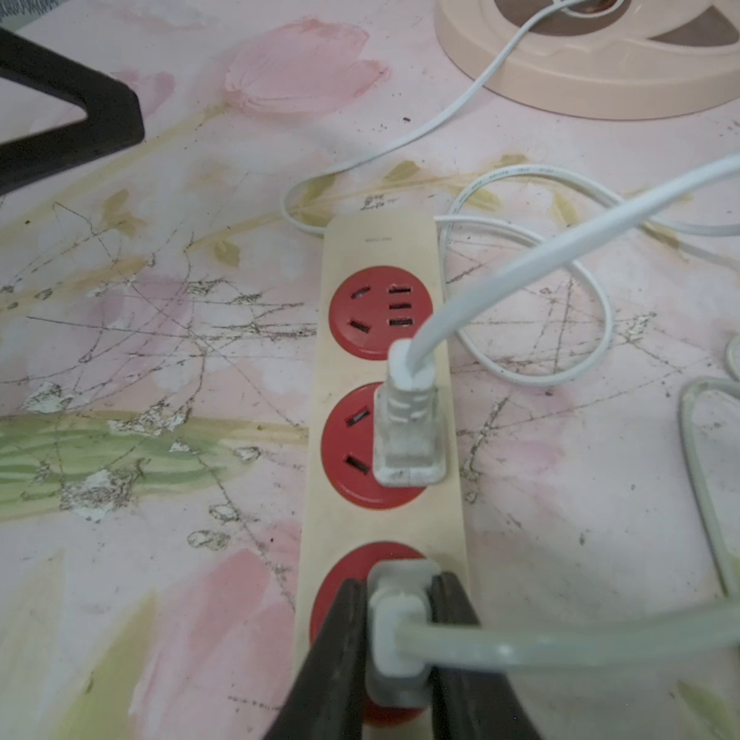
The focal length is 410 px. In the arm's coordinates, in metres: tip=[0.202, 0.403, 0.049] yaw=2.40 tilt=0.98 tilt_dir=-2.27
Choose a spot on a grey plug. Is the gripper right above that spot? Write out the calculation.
Grey plug: at (399, 646)
Where the gripper would land: (395, 597)
Gap right in the picture: about 0.002 m
Gap up in the picture: about -0.008 m
Picture right, in the arm's axes = (cos(yaw), sin(yaw)) = (cos(2.40), sin(2.40)) = (-0.737, 0.675)
Picture up, in the arm's axes = (-sin(yaw), cos(yaw)) = (-0.675, -0.737)
Move = gap right * picture right + gap up * picture up = 0.002 * (-0.737, 0.675) + (-0.008) * (-0.675, -0.737) = (0.004, 0.007) m
Target = tip + move = (0.202, 0.403) + (0.004, 0.007) = (0.206, 0.410) m
Length of the move = sqrt(0.004^2 + 0.007^2) = 0.008 m
Lined up (within 0.02 m)? 0.008 < 0.02, so yes
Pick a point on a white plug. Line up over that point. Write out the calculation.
White plug: at (408, 423)
Where the gripper would land: (395, 597)
Gap right in the picture: about 0.004 m
Gap up in the picture: about 0.032 m
Picture right, in the arm's axes = (cos(yaw), sin(yaw)) = (cos(2.40), sin(2.40)) = (-0.737, 0.675)
Picture up, in the arm's axes = (-sin(yaw), cos(yaw)) = (-0.675, -0.737)
Move = gap right * picture right + gap up * picture up = 0.004 * (-0.737, 0.675) + 0.032 * (-0.675, -0.737) = (-0.025, -0.021) m
Target = tip + move = (0.202, 0.403) + (-0.025, -0.021) = (0.177, 0.382) m
Length of the move = sqrt((-0.025)^2 + (-0.021)^2) = 0.033 m
Lined up to begin with (within 0.02 m)? 0.033 >= 0.02, so no
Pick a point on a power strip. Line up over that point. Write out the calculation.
Power strip: at (380, 247)
Where the gripper would land: (395, 597)
Gap right in the picture: about -0.006 m
Gap up in the picture: about 0.114 m
Picture right, in the arm's axes = (cos(yaw), sin(yaw)) = (cos(2.40), sin(2.40)) = (-0.737, 0.675)
Picture up, in the arm's axes = (-sin(yaw), cos(yaw)) = (-0.675, -0.737)
Move = gap right * picture right + gap up * picture up = -0.006 * (-0.737, 0.675) + 0.114 * (-0.675, -0.737) = (-0.073, -0.088) m
Target = tip + move = (0.202, 0.403) + (-0.073, -0.088) = (0.129, 0.315) m
Length of the move = sqrt((-0.073)^2 + (-0.088)^2) = 0.114 m
Lined up to begin with (within 0.02 m)? 0.114 >= 0.02, so no
